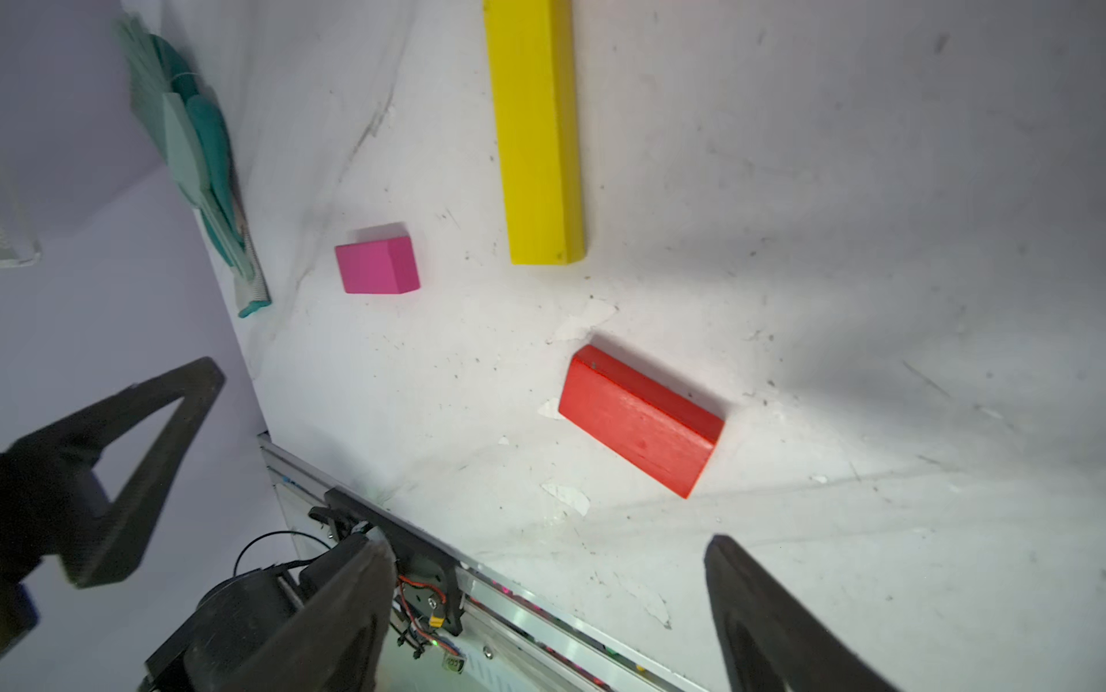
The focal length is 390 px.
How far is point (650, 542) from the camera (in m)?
0.18
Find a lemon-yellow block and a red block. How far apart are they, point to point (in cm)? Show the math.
Lemon-yellow block: at (531, 63), depth ≈ 13.2 cm
Red block: at (662, 433), depth ≈ 14.3 cm
Difference in the image plane ≈ 12.9 cm
Depth difference = 14.3 - 13.2 = 1.1 cm
Total distance = √(difference in the image plane² + depth difference²) = √(12.9² + 1.1²) = 12.9 cm
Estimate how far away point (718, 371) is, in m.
0.14
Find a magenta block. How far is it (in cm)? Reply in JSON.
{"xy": [374, 265], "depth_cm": 22.1}
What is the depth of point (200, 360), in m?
0.17
